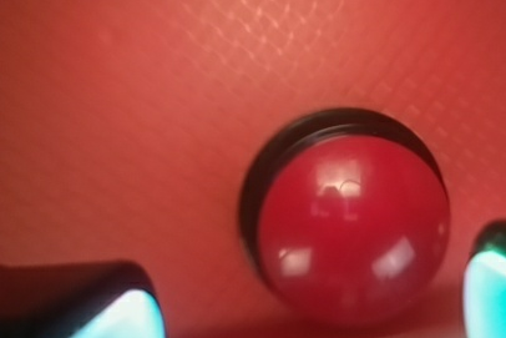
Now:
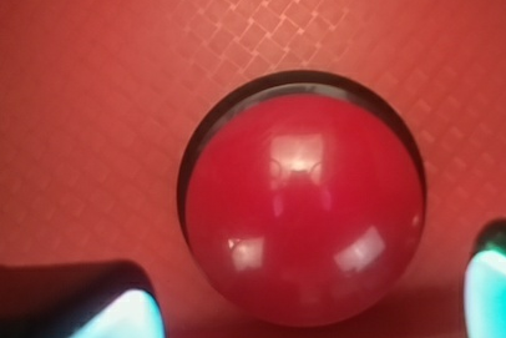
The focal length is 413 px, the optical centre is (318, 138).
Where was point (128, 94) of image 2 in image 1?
[191, 129]
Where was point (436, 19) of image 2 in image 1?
[451, 58]
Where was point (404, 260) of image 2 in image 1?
[434, 263]
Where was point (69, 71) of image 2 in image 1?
[137, 111]
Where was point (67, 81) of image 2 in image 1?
[136, 119]
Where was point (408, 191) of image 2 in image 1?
[437, 208]
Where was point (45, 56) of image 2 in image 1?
[114, 98]
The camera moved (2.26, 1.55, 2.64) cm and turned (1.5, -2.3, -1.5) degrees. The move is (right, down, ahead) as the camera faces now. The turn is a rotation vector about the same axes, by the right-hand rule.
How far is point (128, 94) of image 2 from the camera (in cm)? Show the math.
Same point in image 1: (191, 129)
Lens distortion: small
Corrected for the turn = (191, 129) rotated by (-1.5, 2.3, 1.5) degrees = (209, 137)
Shift in x = 209 − 128 = 81 px
Pixels from centre = 209 − 318 = -109 px
Depth = (focal length × move right − pixels from centre × move ahead) / shift = (413 × 2.26 − (-109) × 2.64) / 81 = (933.38 − (-287.76)) / 81 = 1221.14 / 81 = 15.1 cm
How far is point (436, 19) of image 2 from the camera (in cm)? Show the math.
Same point in image 1: (451, 58)
Lens distortion: small
Corrected for the turn = (451, 58) rotated by (-1.5, 2.3, 1.5) degrees = (471, 72)
Shift in y = 72 − 19 = 53 px
Pixels from centre = 72 − 138 = -66 px
Depth = (focal length × move down − pixels from centre × move ahead) / shift = (413 × 1.55 − (-66) × 2.64) / 53 = (640.15 − (-174.24)) / 53 = 814.39 / 53 = 15.4 cm
